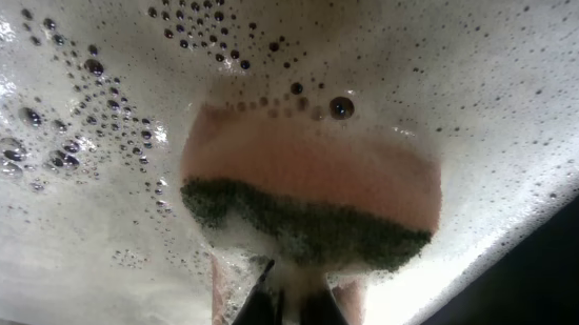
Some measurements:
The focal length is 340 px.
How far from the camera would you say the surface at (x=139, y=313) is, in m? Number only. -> 0.148
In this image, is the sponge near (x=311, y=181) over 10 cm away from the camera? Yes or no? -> no
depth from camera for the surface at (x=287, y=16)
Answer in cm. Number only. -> 6.4
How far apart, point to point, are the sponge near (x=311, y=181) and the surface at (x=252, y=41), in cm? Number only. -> 3.3
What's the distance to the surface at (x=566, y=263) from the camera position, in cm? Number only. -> 7.7
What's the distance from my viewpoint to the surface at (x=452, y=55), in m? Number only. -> 0.065
